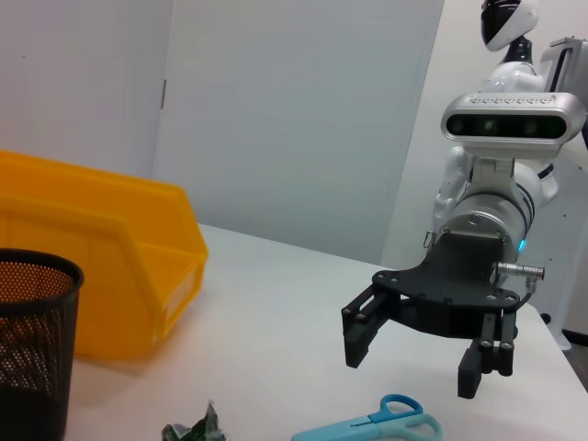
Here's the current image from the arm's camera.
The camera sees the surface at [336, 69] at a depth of thirty-four inches.
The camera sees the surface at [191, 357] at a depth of eighteen inches.
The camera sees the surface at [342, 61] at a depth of thirty-four inches.
